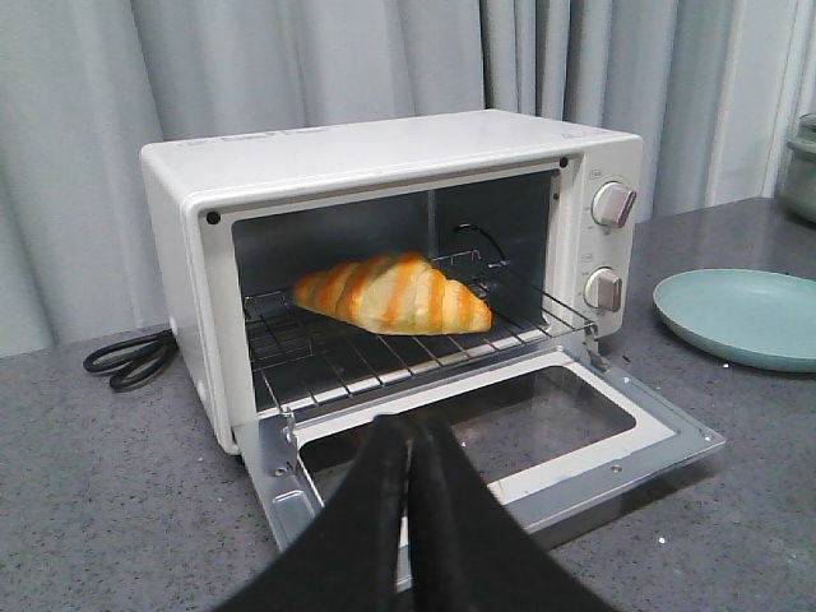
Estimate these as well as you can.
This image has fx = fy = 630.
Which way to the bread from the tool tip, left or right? Left
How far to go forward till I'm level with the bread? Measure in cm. 32 cm
